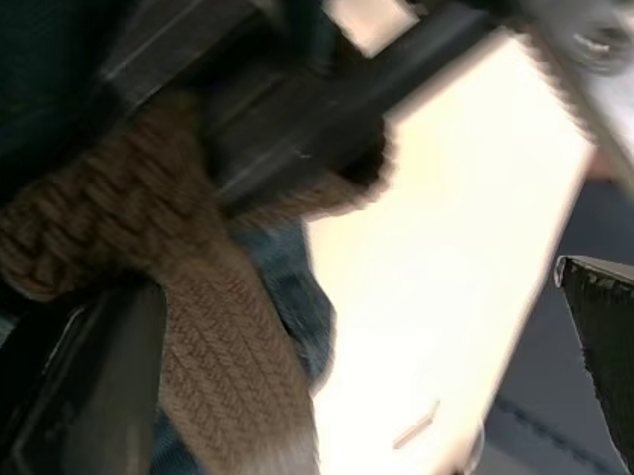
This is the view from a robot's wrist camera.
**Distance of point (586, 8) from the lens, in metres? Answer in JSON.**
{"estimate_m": 0.082}

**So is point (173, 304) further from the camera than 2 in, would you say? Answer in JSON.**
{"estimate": true}

